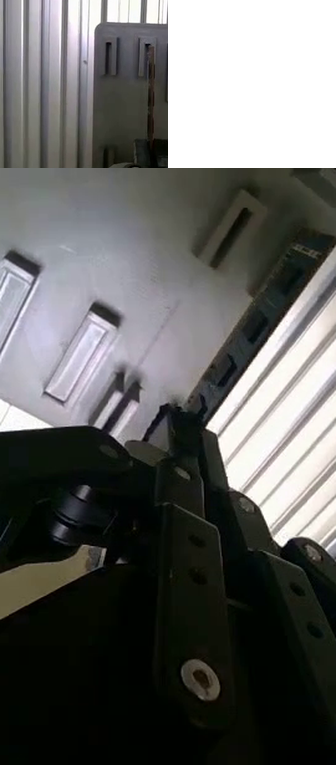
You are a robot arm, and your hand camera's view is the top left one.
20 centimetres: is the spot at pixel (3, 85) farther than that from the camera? Yes.
